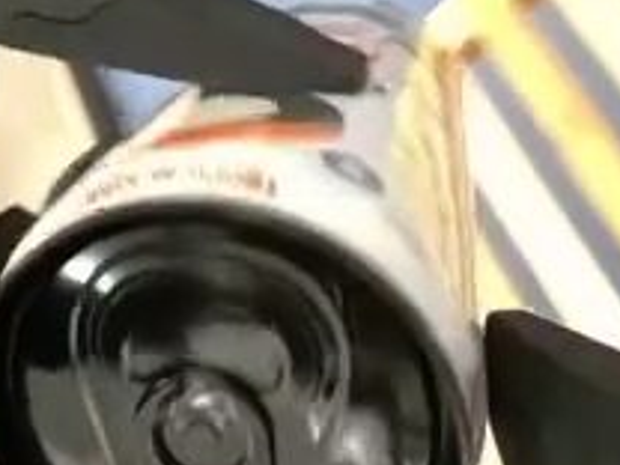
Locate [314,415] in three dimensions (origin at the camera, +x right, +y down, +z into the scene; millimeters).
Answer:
(0, 18, 98)

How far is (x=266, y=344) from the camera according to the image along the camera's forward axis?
9.6 centimetres

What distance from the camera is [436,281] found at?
10.0cm

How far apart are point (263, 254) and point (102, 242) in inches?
0.63

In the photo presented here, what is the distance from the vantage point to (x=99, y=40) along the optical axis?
13.3 cm

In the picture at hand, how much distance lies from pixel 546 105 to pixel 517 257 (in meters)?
0.05

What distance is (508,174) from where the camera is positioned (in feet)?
1.12

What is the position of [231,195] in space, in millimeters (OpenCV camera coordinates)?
(-8, -4, 94)

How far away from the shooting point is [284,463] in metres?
0.10

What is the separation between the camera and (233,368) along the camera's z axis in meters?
0.10

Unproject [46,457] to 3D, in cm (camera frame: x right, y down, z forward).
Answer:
(-3.0, 2.6, 10.7)

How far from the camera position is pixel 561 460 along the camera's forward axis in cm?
9.7

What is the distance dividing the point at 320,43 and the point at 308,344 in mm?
49

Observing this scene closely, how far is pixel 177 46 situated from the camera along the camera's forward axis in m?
0.13

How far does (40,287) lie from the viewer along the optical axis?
0.10 m

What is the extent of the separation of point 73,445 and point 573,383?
52mm
